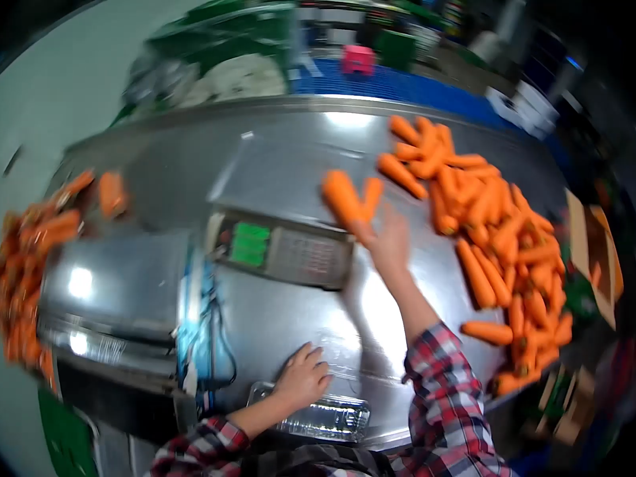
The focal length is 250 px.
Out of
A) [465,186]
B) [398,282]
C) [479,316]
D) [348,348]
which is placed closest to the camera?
[398,282]

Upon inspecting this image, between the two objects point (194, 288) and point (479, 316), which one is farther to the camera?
point (479, 316)

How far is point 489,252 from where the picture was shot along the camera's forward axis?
575 mm

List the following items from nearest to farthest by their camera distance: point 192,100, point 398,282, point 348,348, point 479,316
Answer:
point 398,282, point 348,348, point 479,316, point 192,100

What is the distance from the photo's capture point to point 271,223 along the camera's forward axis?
1.681 feet

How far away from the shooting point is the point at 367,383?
45.0 cm

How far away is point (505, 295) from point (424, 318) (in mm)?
385

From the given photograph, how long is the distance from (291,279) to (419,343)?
30.7 cm

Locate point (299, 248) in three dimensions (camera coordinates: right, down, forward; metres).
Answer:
(-0.039, 0.020, 0.513)

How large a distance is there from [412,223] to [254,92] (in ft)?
4.719

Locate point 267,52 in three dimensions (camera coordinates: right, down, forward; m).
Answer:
(-0.389, -1.505, 1.530)

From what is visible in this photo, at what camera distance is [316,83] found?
6.504ft

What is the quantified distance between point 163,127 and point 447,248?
168.1 cm

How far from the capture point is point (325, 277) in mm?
522

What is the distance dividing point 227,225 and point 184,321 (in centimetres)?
24.5

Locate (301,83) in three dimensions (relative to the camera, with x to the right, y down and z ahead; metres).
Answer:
(-0.128, -1.349, 1.816)

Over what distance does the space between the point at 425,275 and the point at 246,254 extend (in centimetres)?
49.8

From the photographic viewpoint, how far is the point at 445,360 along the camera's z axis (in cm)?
27.8

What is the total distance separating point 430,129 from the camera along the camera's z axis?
77.3cm

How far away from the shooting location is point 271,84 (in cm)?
152.3

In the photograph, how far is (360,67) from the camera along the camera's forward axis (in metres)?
2.029

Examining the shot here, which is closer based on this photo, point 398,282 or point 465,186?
point 398,282

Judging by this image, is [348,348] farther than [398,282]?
Yes
